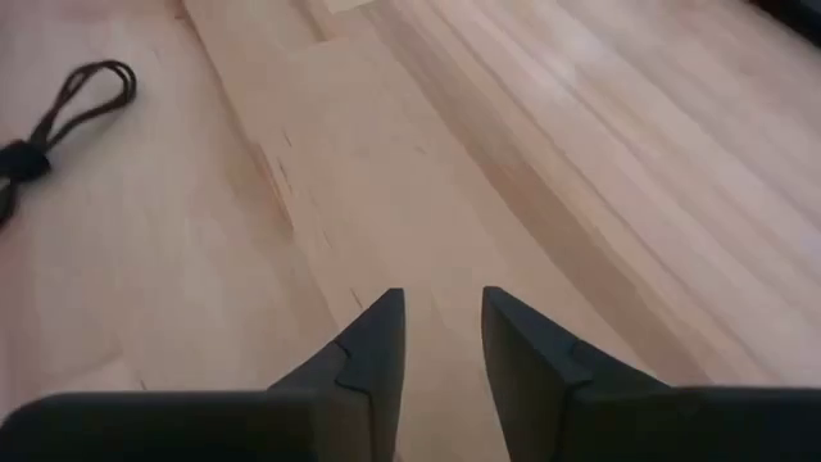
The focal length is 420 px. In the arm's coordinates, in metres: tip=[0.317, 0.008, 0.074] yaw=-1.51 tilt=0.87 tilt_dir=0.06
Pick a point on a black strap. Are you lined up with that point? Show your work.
Black strap: pixel (23, 155)
Spot straight below the gripper: (430, 370)
Offset right in the picture ≈ -0.225 m
Offset up in the picture ≈ 0.111 m
Picture right, in the arm's axes = (cos(yaw), sin(yaw)) = (cos(-1.51), sin(-1.51)) = (0.061, -0.998)
Picture up, in the arm's axes = (-sin(yaw), cos(yaw)) = (0.998, 0.061)
Move = offset right × picture right + offset up × picture up = -0.225 × (0.061, -0.998) + 0.111 × (0.998, 0.061) = (0.097, 0.231) m
New position = tip + move = (0.317, 0.008) + (0.097, 0.231) = (0.414, 0.239) m
Length of the move = √(0.097² + 0.231²) = 0.251 m
Lined up (within 0.02 m)? 0.251 ≥ 0.02, so no
